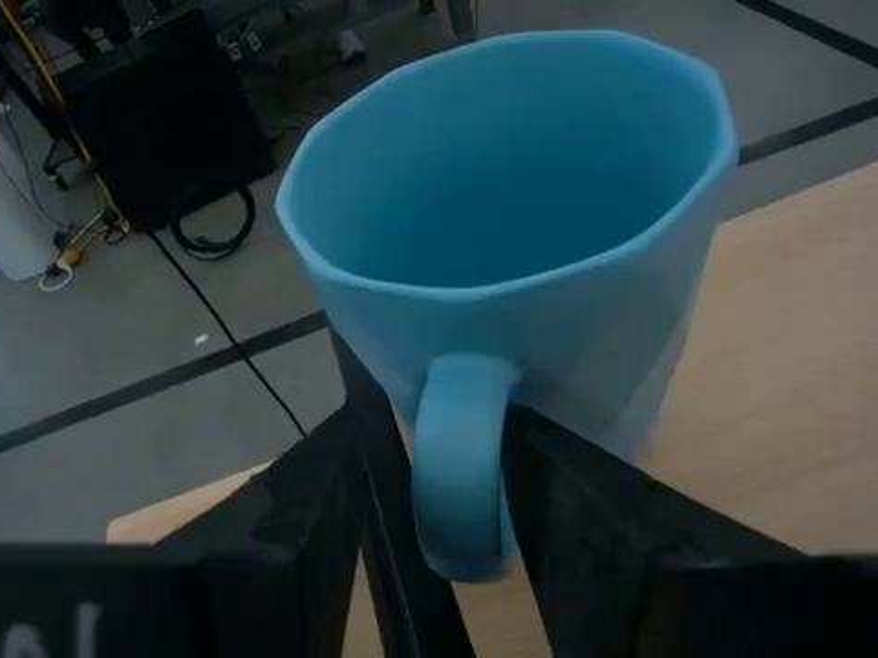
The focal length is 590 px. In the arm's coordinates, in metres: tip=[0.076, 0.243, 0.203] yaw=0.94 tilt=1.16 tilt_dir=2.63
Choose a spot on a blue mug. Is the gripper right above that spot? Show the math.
Blue mug: at (513, 236)
Going straight down, the gripper lands at: (442, 438)
Offset right in the image ≈ 0.023 m
Offset up in the image ≈ 0.077 m
Image right, in the arm's axes = (cos(yaw), sin(yaw)) = (cos(0.94), sin(0.94)) = (0.590, 0.808)
Image up, in the arm's axes = (-sin(yaw), cos(yaw)) = (-0.808, 0.590)
Move = offset right × image right + offset up × image up = 0.023 × (0.590, 0.808) + 0.077 × (-0.808, 0.590) = (-0.049, 0.064) m
New position = tip + move = (0.076, 0.243) + (-0.049, 0.064) = (0.027, 0.307) m
Distance to move = √((-0.049)² + 0.064²) = 0.081 m
Lined up (within 0.02 m)? 0.081 ≥ 0.02, so no
